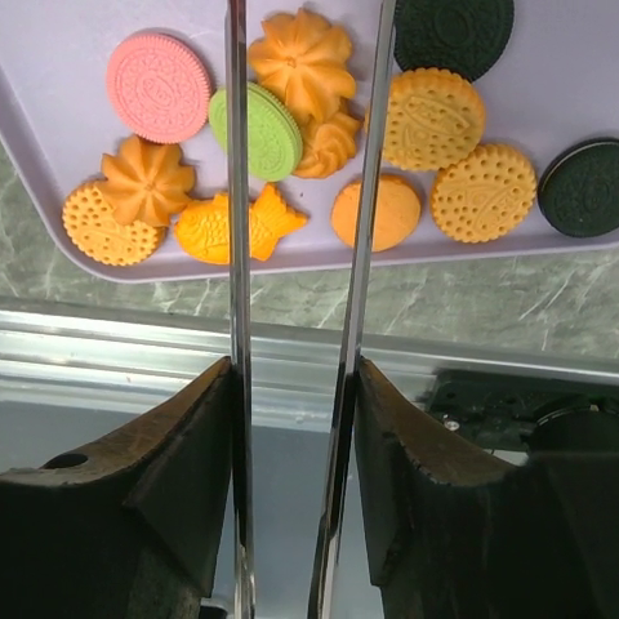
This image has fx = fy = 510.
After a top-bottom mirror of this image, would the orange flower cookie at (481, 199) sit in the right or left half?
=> right
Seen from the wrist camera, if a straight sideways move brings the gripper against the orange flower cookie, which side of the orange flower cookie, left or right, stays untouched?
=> right
